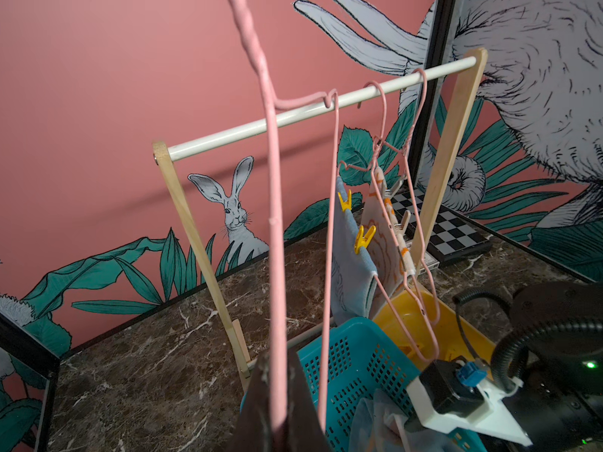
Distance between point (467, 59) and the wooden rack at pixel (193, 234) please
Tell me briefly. Around 0.420 m, point to point.
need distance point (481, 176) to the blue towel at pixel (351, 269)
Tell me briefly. It's about 0.621 m.
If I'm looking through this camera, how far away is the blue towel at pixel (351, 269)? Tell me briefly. Somewhere near 0.457 m.
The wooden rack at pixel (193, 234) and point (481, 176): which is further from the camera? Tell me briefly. Point (481, 176) is farther.
